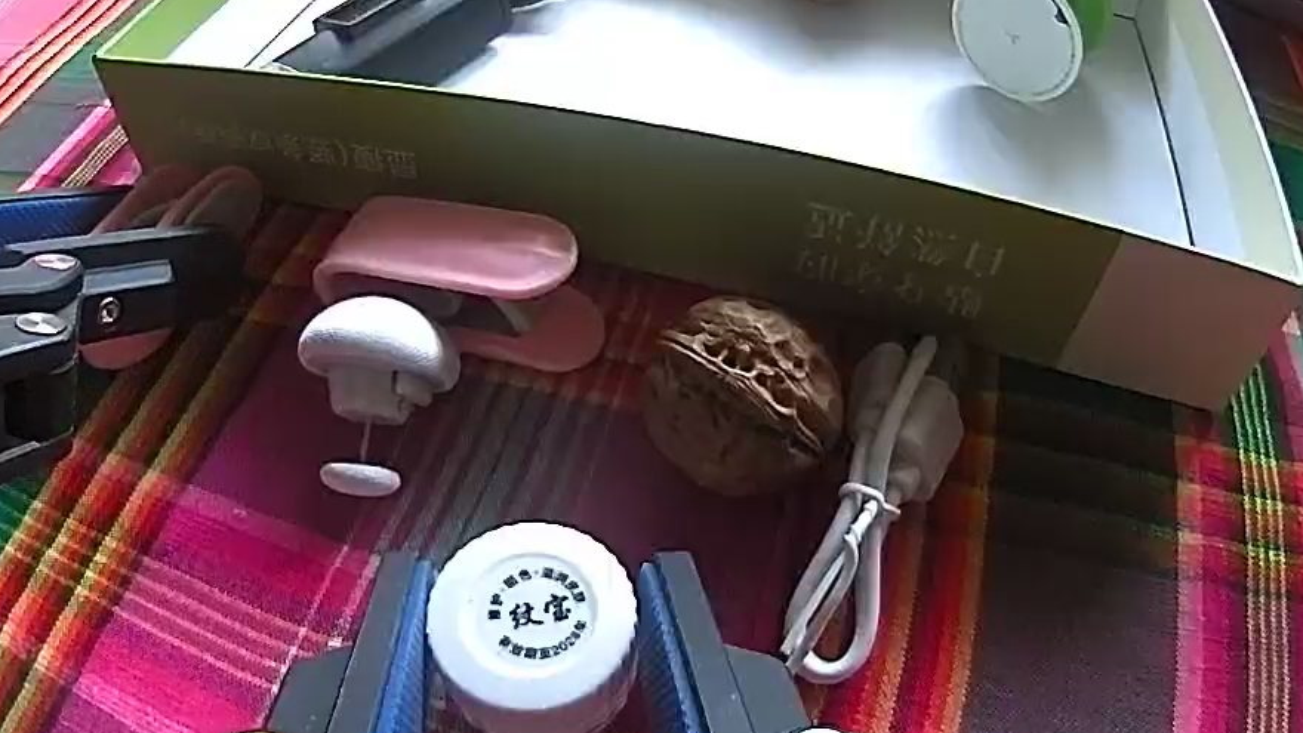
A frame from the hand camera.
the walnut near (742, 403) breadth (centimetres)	2.9
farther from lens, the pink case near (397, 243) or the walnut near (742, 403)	pink case
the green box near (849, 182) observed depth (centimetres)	13.3
